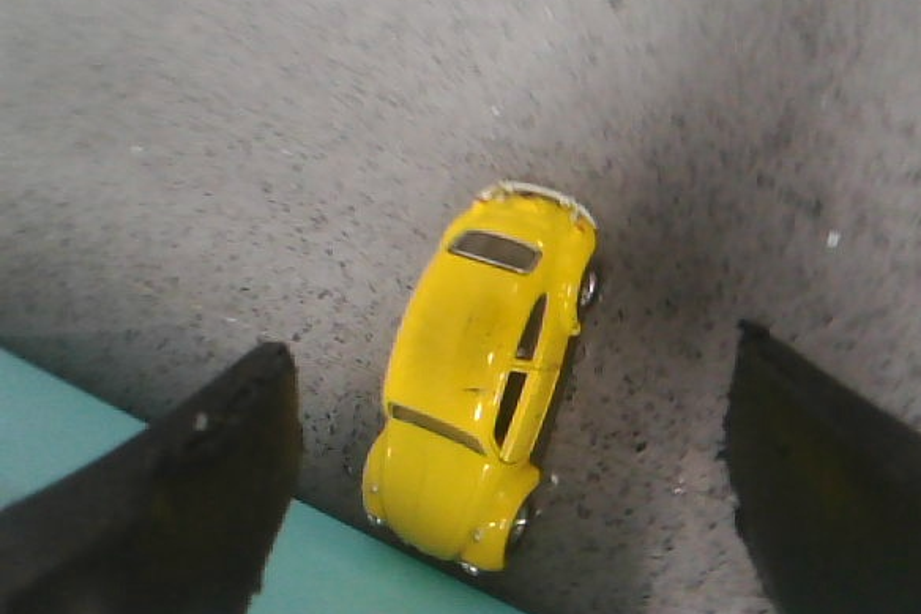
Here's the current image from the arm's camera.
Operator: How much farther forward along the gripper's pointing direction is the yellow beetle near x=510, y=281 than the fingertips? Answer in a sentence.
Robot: Along where the gripper points, the separation between its tips and the yellow beetle is 3.3 inches.
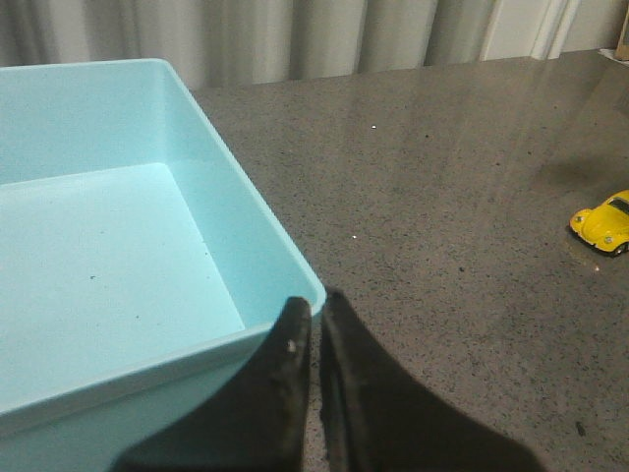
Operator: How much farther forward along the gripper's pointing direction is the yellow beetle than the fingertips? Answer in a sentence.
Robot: Along where the gripper points, the separation between its tips and the yellow beetle is 12.2 inches.
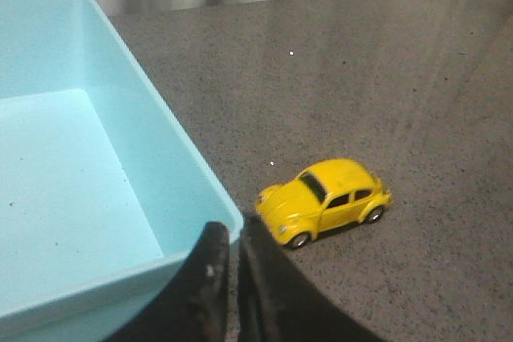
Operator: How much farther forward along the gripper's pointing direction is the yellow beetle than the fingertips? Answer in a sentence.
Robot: Along where the gripper points, the separation between its tips and the yellow beetle is 8.0 inches.
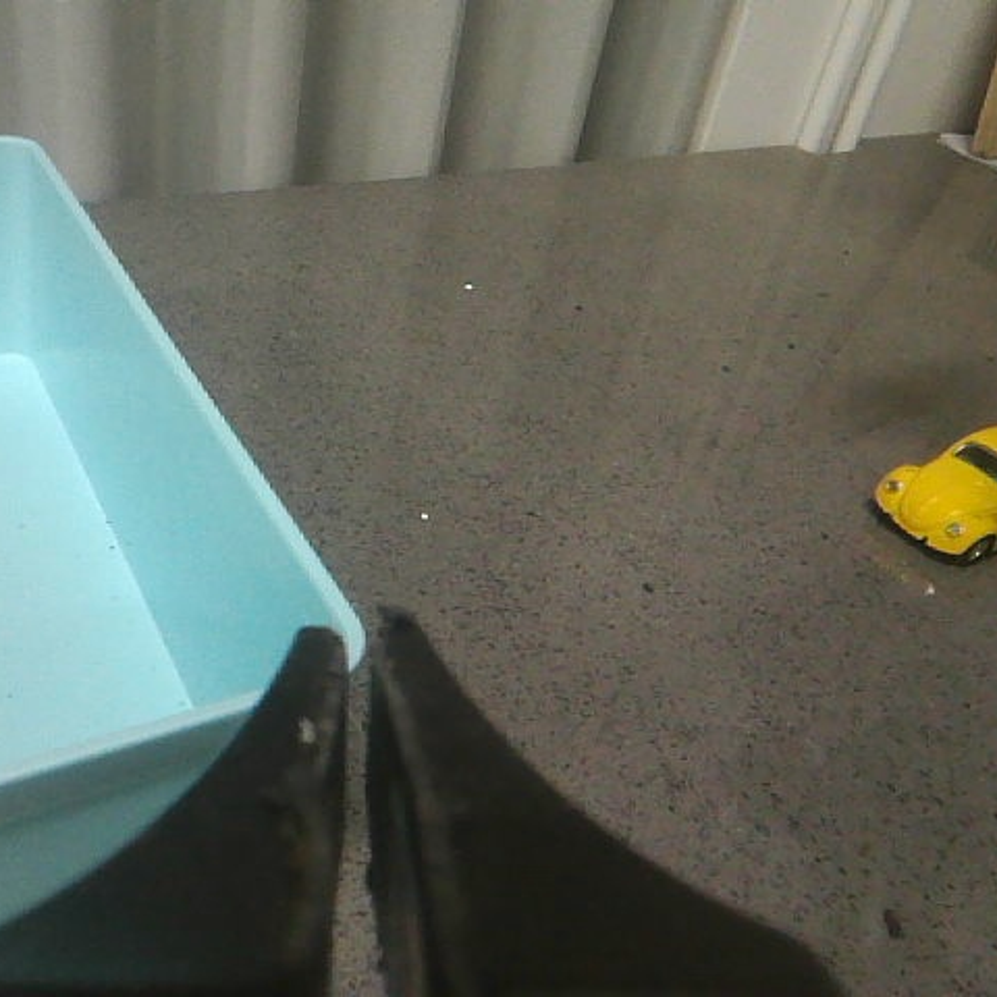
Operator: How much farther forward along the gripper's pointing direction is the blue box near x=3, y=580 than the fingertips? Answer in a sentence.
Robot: Along where the gripper points, the separation between its tips and the blue box is 8.6 inches.
